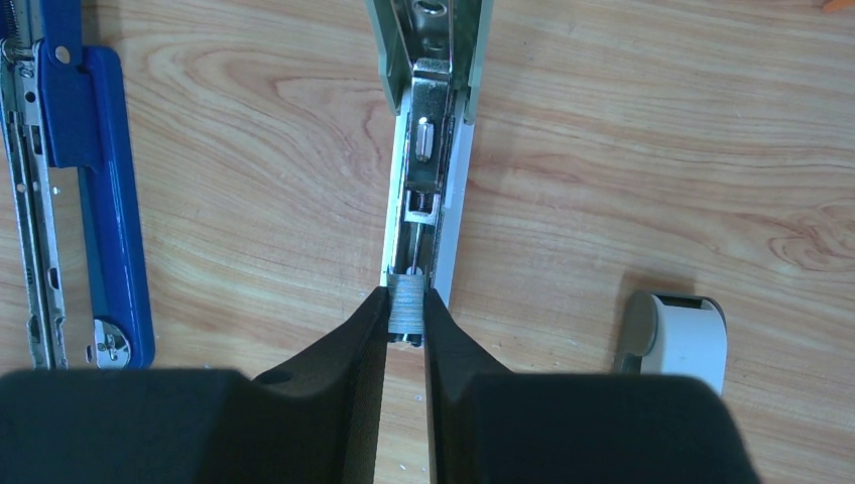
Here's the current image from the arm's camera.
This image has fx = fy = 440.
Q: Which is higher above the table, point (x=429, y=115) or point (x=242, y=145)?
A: point (x=429, y=115)
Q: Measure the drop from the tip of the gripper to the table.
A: 1.6 inches
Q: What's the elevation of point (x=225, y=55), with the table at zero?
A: 0.0 inches
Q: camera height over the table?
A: 7.0 inches
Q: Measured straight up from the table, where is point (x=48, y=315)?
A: 1.3 inches
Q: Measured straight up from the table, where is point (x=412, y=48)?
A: 1.7 inches
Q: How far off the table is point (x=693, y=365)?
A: 1.3 inches
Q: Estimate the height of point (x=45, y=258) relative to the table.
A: 1.2 inches
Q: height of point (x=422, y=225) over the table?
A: 1.3 inches
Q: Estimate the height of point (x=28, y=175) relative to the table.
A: 1.1 inches
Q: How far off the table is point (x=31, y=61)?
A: 1.0 inches
